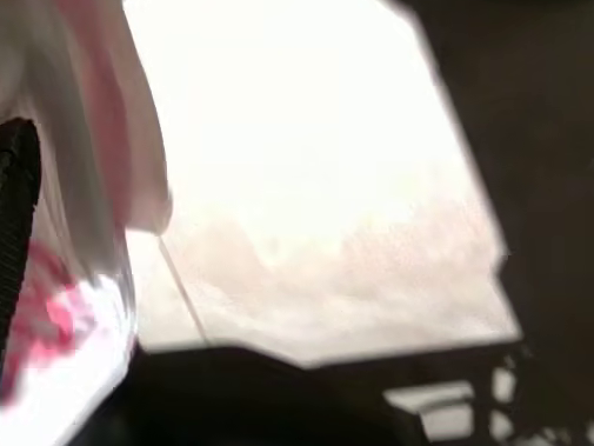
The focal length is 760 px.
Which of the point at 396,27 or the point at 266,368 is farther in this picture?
the point at 266,368

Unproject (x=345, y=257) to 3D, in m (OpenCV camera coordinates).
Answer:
(0.030, 0.022, 0.493)

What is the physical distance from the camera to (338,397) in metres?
0.601

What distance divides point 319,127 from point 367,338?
0.637ft

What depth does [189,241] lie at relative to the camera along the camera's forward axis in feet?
1.562

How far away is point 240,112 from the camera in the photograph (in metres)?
0.410

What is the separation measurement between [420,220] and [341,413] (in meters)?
0.210

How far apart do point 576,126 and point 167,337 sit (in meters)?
0.302

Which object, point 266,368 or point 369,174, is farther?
point 266,368

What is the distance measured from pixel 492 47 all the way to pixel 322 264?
0.584ft

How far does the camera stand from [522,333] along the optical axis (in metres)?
0.563

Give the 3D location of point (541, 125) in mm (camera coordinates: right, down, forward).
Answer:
(136, -55, 430)

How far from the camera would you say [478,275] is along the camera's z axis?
515 mm

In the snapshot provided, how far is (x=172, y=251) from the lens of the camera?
48.2 centimetres

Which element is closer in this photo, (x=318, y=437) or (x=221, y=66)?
(x=221, y=66)

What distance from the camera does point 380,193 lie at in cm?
45.7

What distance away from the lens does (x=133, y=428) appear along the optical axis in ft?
1.681

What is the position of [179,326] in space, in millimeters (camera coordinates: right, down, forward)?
(-82, 71, 531)

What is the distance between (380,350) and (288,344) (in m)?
0.068

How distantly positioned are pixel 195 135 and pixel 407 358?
255mm

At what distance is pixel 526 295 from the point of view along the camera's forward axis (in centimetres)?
53.3
